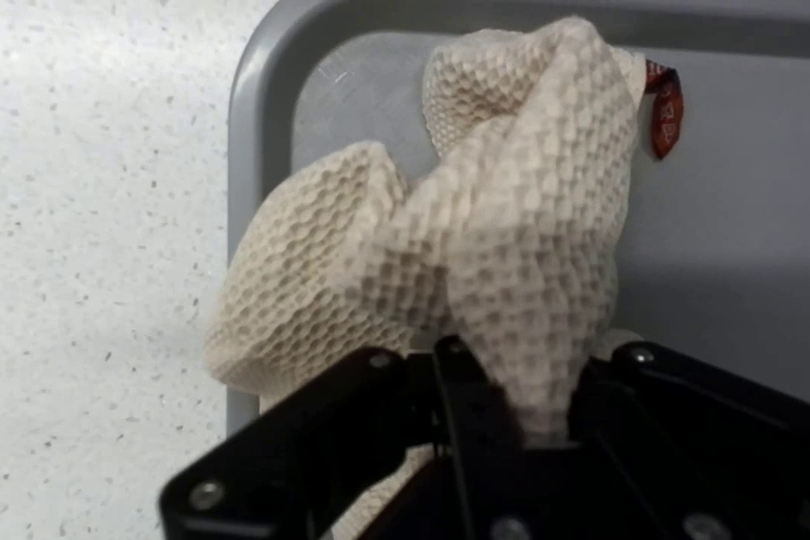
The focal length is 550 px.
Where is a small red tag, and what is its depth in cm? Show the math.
Pixel: (667, 112)
Edges: (660, 65), (670, 150)
Span in pixels = √((670 − 660)² + (150 − 65)²) = 86 px
Actual span ≈ 3.2 cm
Depth = focal length × actual span ÷ span in pixels = 550 × 3.2 ÷ 86 = 20.5 cm
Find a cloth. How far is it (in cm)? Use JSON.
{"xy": [542, 179], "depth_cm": 12.3}
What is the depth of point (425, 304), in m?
0.14
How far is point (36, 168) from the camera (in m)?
0.20
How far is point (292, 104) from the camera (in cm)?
20.0
